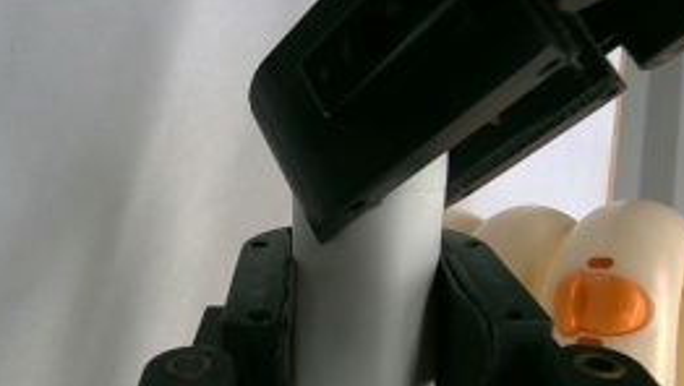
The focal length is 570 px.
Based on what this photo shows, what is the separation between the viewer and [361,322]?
7.4 cm

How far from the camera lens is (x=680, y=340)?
204mm

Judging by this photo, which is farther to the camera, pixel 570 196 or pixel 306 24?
pixel 570 196

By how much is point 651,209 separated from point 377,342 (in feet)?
0.417

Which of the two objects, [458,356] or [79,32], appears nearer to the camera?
[458,356]

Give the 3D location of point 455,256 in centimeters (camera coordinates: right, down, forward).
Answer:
(1.6, 0.9, 8.2)

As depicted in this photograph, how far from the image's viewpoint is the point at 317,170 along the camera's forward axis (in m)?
0.074

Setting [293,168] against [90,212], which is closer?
[293,168]

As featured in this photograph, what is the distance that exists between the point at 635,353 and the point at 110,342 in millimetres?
126

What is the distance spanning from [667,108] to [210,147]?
1.596 meters

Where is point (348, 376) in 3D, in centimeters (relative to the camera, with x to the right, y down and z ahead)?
(0.1, 2.5, 7.5)

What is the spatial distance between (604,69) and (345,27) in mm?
40

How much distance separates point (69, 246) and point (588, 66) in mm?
108

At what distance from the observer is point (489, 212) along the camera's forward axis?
0.297m

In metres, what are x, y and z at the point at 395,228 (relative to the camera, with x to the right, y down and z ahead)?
(0.007, 0.005, 0.074)

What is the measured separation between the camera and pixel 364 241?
0.240 feet

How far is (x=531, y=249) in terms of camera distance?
6.75 inches

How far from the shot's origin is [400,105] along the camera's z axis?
67 mm

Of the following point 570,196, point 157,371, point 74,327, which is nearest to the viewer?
point 157,371

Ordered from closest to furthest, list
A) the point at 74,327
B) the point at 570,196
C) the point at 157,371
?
the point at 157,371 < the point at 74,327 < the point at 570,196

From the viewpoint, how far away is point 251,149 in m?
0.169

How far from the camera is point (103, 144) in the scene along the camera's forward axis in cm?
13.2

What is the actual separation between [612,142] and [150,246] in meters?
0.445
